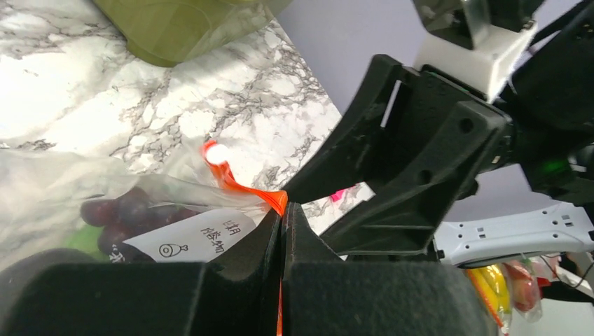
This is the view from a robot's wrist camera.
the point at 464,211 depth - 77cm
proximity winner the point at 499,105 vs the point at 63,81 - the point at 499,105
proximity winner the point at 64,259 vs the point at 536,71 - the point at 536,71
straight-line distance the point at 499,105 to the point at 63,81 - 43cm
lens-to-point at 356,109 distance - 20cm
